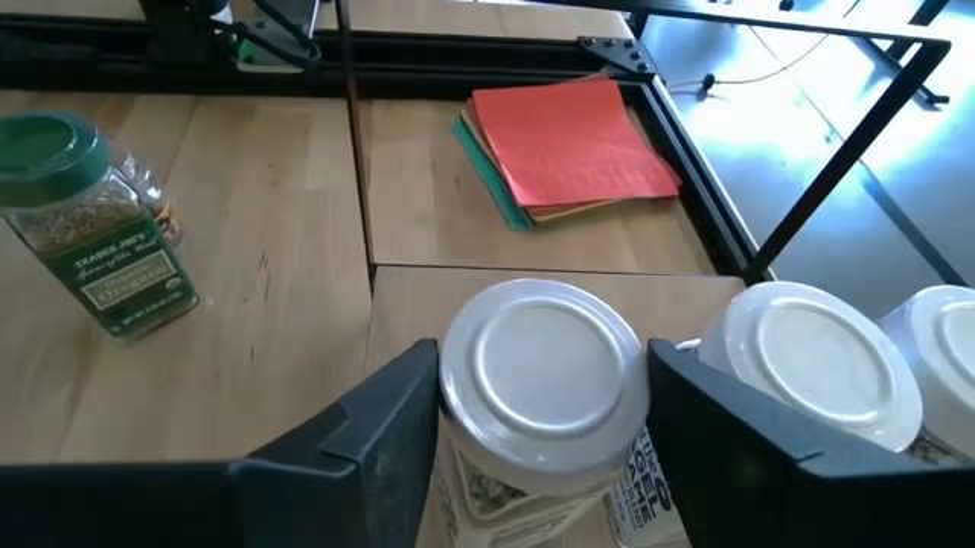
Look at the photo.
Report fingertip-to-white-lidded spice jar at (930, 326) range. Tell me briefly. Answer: My estimate: 9.7 centimetres.
